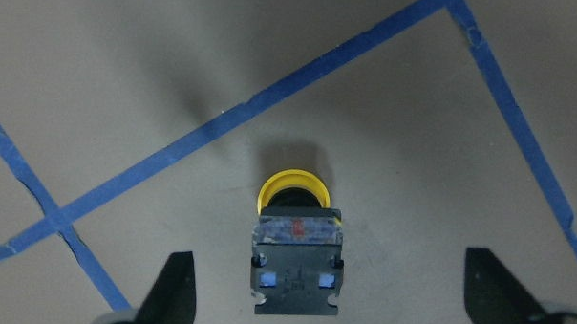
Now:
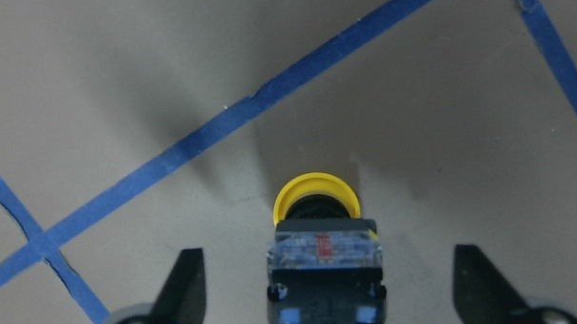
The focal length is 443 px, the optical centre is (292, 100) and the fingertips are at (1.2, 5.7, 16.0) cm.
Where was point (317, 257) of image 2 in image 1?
[292, 235]
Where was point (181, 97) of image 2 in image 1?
[184, 101]
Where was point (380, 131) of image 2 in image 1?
[350, 138]
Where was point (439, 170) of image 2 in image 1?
[398, 172]
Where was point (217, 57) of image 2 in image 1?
[217, 70]
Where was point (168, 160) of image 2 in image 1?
[171, 153]
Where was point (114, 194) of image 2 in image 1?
[122, 179]
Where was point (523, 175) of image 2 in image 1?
[465, 179]
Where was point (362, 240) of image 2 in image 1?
[328, 224]
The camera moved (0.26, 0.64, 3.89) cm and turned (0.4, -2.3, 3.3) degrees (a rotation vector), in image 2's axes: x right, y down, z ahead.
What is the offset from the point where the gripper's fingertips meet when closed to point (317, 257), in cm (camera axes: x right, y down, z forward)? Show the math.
In image 1: (292, 235)
Lens distortion: small
Without the rotation = (292, 235) rotated by (-0.4, 2.3, -3.3) degrees = (318, 238)
Shift in y = 238 - 257 = -19 px
Pixels from centre = 238 - 100 = 138 px
Depth = (focal length * move down - pixels from centre * move ahead) / shift = (443 * 0.64 - 138 * 3.89) / (-19) = (283.52 - 536.82) / (-19) = -253.3 / (-19) = 13.3 cm
Right of the camera = (x - centre x) * depth / focal length = (317 - 292) * 13.3 / 443 = 0.8 cm
Down from the camera = (y - centre y) * depth / focal length = (257 - 100) * 13.3 / 443 = 4.7 cm
Offset = (right, down, depth) - fingertips = (0.8, 4.7, 13.3) - (1.2, 5.7, 16.0) = (-0.4, -1.0, -2.7) cm
If I closed now, would that point be between the fingertips? maybe
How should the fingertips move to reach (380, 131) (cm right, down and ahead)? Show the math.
In image 1: (350, 138)
Lens distortion: small
Without the rotation = (350, 138) rotated by (-0.4, 2.3, -3.3) degrees = (370, 137)
Shift in x = 370 - 380 = -10 px
Pixels from centre = 370 - 292 = 78 px
Depth = (focal length * move right - pixels from centre * move ahead) / shift = (443 * 0.26 - 78 * 3.89) / (-10) = (115.18 - 303.42) / (-10) = -188.24 / (-10) = 18.8 cm
Right of the camera = (x - centre x) * depth / focal length = (380 - 292) * 18.8 / 443 = 3.7 cm
Down from the camera = (y - centre y) * depth / focal length = (131 - 100) * 18.8 / 443 = 1.3 cm
Offset = (right, down, depth) - fingertips = (3.7, 1.3, 18.8) - (1.2, 5.7, 16.0) = (2.5, -4.4, 2.8) cm
If I closed now, would that point be between the fingertips? no
